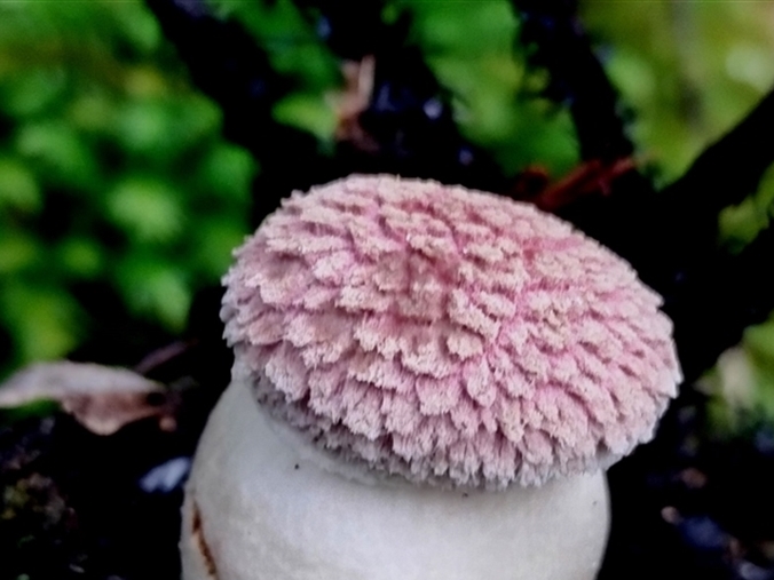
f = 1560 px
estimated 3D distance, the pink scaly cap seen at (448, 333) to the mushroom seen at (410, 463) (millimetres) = 13
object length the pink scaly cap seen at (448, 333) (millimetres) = 44
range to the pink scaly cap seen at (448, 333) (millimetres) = 146
